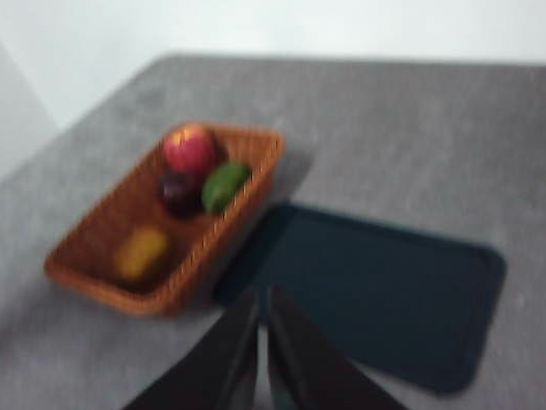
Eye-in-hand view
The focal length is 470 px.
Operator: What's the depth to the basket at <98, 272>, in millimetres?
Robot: 570 millimetres.
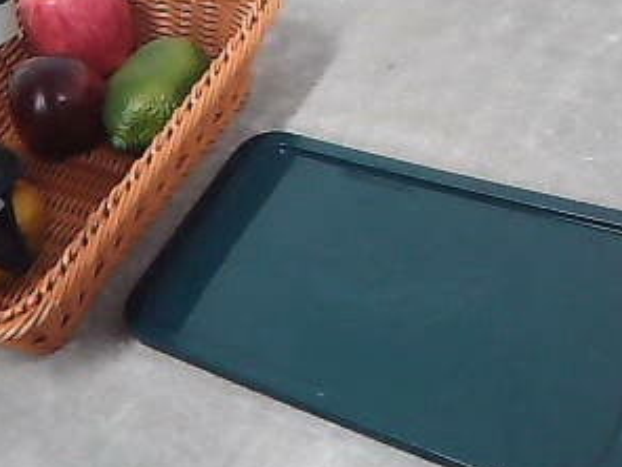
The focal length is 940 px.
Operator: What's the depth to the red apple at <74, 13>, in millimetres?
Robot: 582 millimetres.
